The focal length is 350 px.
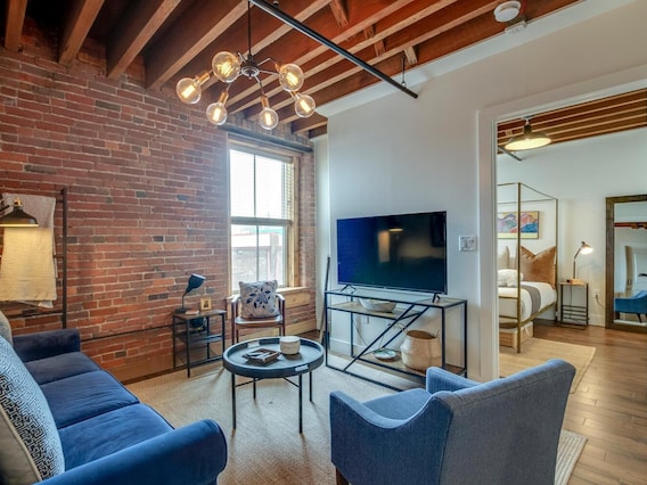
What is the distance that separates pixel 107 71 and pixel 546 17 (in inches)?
137

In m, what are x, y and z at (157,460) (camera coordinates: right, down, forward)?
(-0.52, 0.69, 1.08)

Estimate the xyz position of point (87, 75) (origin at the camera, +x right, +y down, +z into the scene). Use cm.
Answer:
(-204, -144, 296)

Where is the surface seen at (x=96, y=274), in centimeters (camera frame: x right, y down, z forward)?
(-200, 29, 301)

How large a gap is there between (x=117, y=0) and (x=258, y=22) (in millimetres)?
1088

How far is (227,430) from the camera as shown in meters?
2.28

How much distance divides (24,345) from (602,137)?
22.6 feet

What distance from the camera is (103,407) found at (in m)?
1.71

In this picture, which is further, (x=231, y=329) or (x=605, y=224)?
(x=605, y=224)

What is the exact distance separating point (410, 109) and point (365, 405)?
2778 mm

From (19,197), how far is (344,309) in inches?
109

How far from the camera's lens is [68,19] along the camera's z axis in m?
2.55

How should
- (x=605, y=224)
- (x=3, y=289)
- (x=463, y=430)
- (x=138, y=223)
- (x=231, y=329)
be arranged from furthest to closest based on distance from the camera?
(x=605, y=224) → (x=231, y=329) → (x=138, y=223) → (x=3, y=289) → (x=463, y=430)

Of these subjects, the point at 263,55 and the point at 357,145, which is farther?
the point at 357,145

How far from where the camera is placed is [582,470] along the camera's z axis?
192cm

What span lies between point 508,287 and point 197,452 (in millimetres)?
4470

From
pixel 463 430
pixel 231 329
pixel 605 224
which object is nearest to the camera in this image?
pixel 463 430

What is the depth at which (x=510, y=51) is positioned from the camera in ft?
8.94

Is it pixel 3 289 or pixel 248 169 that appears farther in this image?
pixel 248 169

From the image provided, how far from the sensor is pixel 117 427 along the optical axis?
4.95ft

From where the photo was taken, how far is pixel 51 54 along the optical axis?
2797 millimetres

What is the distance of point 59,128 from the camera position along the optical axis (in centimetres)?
283

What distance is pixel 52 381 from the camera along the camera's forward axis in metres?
2.00
